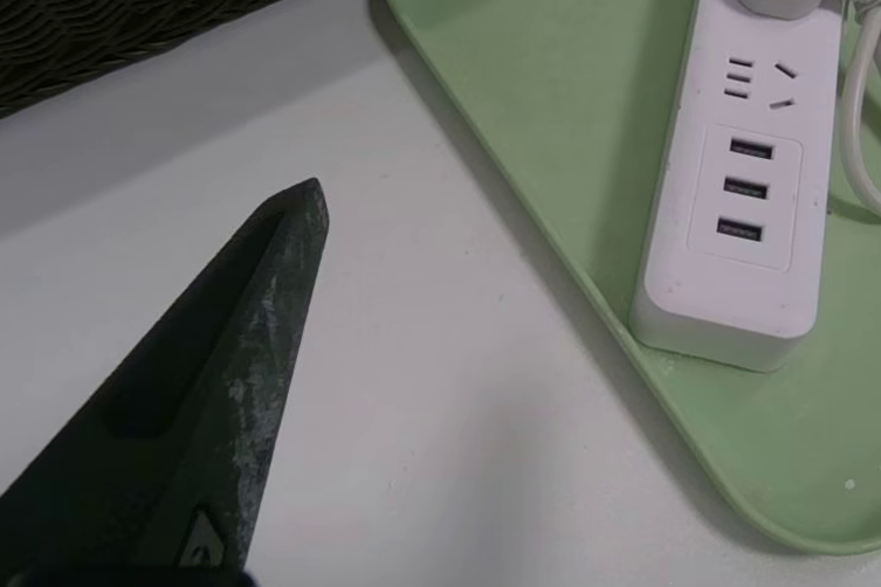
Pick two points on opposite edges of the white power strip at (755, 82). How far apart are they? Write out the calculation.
Physical size: about 4.8 cm
Endpoints: (683, 68), (836, 99)
Size in the image = sqrt((836 - 683)^2 + (99 - 68)^2) = 156 px
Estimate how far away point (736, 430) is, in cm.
21.6
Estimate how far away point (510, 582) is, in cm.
20.2
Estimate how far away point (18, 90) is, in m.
0.261
